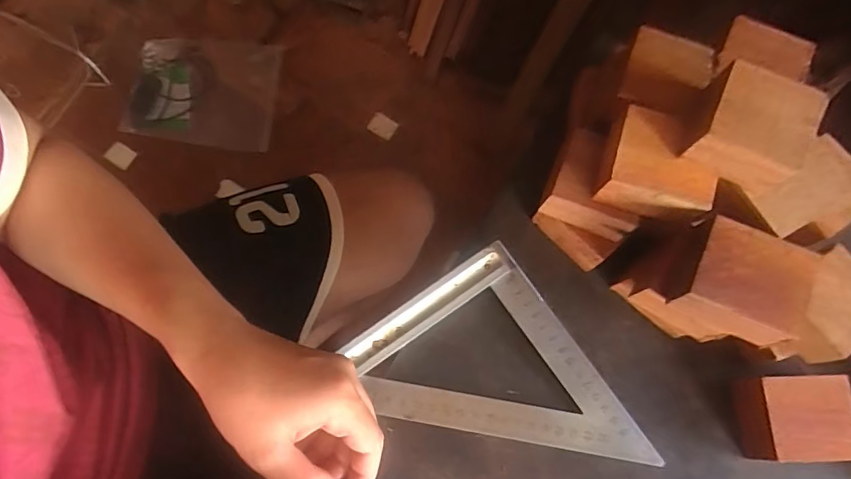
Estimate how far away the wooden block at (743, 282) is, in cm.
29.8
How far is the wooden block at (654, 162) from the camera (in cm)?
31.4
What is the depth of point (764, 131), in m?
0.28
